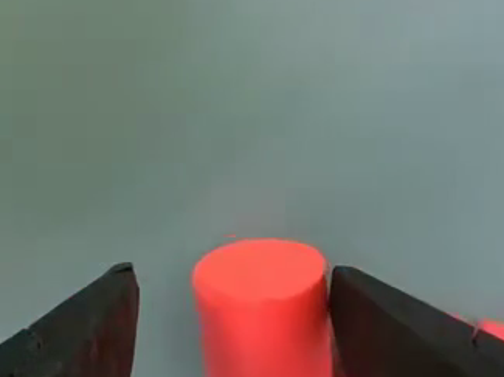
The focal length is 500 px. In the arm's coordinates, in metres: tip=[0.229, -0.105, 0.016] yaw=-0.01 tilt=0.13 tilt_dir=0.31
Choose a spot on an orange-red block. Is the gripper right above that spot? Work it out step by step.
Orange-red block: pixel (262, 334)
Going straight down, the gripper lands at: (236, 286)
Offset right in the image: about 0.003 m
Offset up in the image: about -0.004 m
Image right, in the arm's axes = (cos(yaw), sin(yaw)) = (cos(-0.01), sin(-0.01)) = (1.000, -0.010)
Image up, in the arm's axes = (-sin(yaw), cos(yaw)) = (0.010, 1.000)
Move = offset right * image right + offset up * image up = 0.003 * (1.000, -0.010) + (-0.004) * (0.010, 1.000) = (0.003, -0.004) m
New position = tip + move = (0.229, -0.105) + (0.003, -0.004) = (0.232, -0.109) m
Distance to move = sqrt(0.003^2 + (-0.004)^2) = 0.005 m
Lined up (within 0.02 m)? 0.005 < 0.02, so yes
